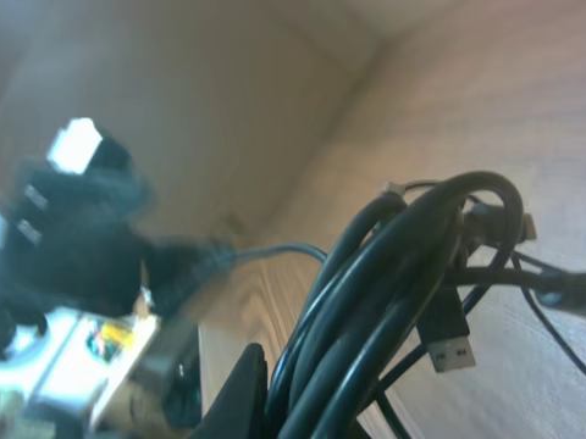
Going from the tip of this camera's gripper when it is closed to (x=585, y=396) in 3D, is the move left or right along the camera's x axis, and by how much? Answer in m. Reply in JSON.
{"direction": "right", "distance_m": 0.162}

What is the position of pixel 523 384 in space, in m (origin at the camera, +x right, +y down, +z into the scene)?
(0.143, 0.103, 0.248)

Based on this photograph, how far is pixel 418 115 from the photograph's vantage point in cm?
56.9

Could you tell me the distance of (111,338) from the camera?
7.222 ft

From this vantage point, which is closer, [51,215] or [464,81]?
[51,215]

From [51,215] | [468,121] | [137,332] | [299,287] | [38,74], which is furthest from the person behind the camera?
[137,332]

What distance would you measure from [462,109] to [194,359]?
222.2cm

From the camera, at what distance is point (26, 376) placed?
226.0 centimetres

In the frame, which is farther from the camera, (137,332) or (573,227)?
(137,332)

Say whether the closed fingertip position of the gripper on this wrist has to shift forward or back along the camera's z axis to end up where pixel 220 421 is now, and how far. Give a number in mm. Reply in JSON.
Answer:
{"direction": "back", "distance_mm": 36}

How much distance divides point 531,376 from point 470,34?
49.5 cm

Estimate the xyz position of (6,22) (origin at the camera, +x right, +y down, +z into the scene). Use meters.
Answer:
(-0.554, -0.382, 0.744)

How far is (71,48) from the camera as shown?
2.543 ft

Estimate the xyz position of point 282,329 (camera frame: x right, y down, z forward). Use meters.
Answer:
(-0.015, 0.156, 0.559)

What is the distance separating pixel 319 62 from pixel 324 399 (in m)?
0.902

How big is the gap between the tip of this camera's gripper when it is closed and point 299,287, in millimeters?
495

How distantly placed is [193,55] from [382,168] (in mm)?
501

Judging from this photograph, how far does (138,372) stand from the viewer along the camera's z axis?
88.64 inches

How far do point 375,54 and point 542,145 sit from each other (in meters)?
0.645

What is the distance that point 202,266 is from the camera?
0.934ft

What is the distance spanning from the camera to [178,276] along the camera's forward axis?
0.285 metres

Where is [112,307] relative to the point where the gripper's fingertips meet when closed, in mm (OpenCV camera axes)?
(-115, 23, 159)

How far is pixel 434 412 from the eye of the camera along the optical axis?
0.289 meters

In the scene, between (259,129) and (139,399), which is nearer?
(259,129)

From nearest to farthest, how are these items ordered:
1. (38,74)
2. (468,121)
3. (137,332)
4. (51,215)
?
(51,215) < (468,121) < (38,74) < (137,332)

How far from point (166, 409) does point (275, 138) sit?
1971 millimetres

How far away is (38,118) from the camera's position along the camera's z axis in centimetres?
79.1
